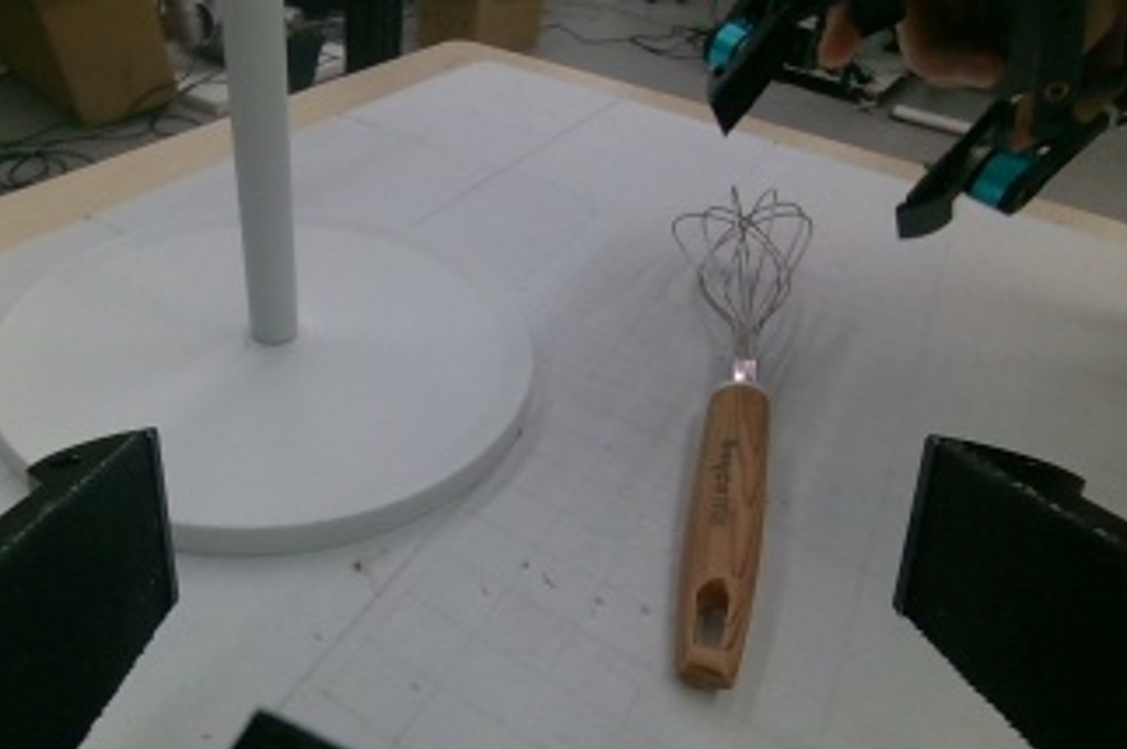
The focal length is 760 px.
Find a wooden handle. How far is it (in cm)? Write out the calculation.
Position in the image: (729, 498)
Edge pixels: (689, 530), (762, 539)
Apparent span = √((762 − 689)² + (539 − 530)²) = 74 px
Real span ≈ 2.2 cm
Depth = focal length × real span / apparent span = 760 × 2.2 / 74 = 22.6 cm
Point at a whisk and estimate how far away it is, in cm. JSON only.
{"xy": [743, 246], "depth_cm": 42.9}
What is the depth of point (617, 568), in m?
0.245
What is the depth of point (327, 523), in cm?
23.6
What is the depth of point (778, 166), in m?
0.534
